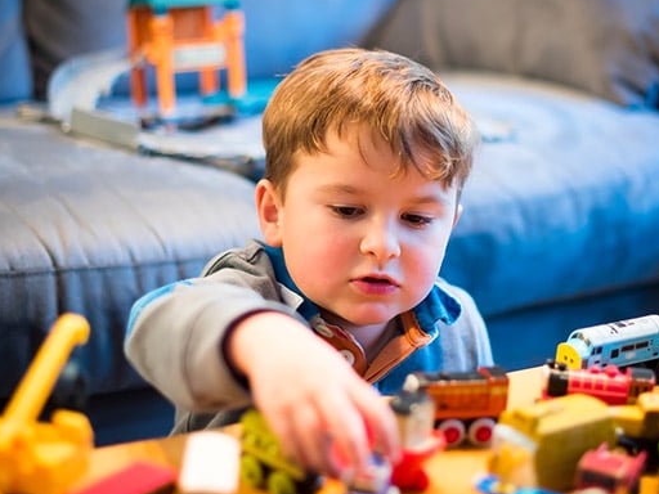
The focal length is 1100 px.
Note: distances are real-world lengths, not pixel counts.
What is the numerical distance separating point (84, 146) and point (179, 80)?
1.73 feet

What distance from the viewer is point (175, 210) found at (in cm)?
131

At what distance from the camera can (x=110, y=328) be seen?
124cm

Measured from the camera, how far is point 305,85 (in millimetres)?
915

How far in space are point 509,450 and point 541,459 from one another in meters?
0.03

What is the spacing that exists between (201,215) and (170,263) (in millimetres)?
88

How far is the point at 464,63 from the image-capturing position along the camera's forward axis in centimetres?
215

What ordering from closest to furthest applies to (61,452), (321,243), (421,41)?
(61,452) < (321,243) < (421,41)

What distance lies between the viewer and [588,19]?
189 cm

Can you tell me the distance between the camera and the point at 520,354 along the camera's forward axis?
163 cm

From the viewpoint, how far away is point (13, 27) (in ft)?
6.04

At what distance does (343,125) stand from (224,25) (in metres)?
1.02

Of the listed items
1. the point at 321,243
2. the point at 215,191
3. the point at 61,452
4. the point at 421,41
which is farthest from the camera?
the point at 421,41

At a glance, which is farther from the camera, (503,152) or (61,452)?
(503,152)

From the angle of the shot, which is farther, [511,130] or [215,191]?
[511,130]

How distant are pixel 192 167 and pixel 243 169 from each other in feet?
0.22

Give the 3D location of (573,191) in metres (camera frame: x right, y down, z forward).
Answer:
(0.35, -0.08, 1.58)

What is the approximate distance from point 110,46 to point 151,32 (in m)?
0.19

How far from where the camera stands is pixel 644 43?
1859 millimetres

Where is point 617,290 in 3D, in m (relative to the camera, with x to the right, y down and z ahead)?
(0.45, 0.07, 1.70)

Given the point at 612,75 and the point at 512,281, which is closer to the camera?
the point at 512,281

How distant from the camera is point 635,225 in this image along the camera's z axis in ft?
5.35

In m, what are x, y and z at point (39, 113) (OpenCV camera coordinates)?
(-0.44, -0.20, 1.69)
